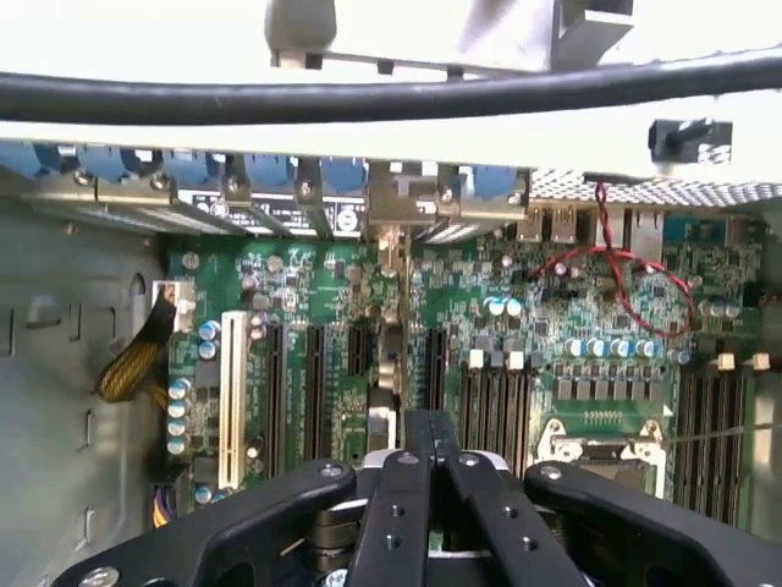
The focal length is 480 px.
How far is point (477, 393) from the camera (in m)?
0.253
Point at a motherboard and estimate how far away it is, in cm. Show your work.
Location: (541, 367)
Endpoints: (168, 357), (761, 369)
Size in pixels = √((761 − 168)² + (369 − 357)²) = 593 px
Physical size ≈ 31.0 cm
Distance = focal length × physical size ÷ size in pixels = 480 × 31.0 ÷ 593 = 25.1 cm
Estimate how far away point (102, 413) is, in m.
0.197
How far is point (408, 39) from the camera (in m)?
0.263
